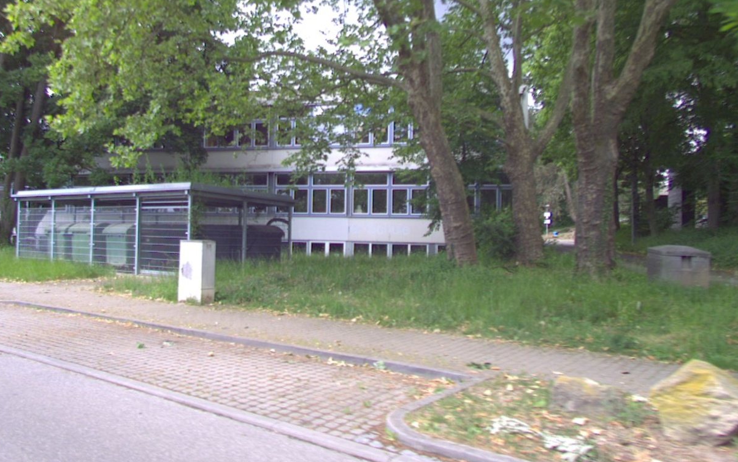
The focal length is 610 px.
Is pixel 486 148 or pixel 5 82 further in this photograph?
pixel 486 148

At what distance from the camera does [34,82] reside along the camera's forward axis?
2166cm

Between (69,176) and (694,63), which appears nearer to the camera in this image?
(694,63)

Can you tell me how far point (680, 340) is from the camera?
785 centimetres

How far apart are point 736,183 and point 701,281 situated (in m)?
19.1

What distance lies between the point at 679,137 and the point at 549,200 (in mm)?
48738

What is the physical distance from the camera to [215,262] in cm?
1057

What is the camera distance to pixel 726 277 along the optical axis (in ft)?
40.1

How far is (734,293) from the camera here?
11047 millimetres

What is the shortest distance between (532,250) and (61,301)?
11.9 meters

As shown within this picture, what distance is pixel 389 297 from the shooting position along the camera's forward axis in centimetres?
1103

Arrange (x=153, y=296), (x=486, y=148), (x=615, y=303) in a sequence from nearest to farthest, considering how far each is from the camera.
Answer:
(x=615, y=303)
(x=153, y=296)
(x=486, y=148)

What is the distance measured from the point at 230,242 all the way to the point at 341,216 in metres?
25.9

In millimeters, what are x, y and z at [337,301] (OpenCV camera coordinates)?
(-557, 1151, 10385)

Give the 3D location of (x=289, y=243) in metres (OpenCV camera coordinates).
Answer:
(-2.51, 0.38, 18.97)

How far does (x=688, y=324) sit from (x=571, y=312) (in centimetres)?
172

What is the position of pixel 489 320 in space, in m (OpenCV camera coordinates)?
(1.55, 1.14, 8.31)

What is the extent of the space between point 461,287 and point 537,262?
6.57m

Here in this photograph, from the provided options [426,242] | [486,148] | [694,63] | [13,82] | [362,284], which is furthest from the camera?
[426,242]

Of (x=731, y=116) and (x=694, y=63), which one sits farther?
(x=731, y=116)

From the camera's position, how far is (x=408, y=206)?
3412cm

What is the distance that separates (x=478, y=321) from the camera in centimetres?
873

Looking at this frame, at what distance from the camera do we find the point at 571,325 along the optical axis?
872cm
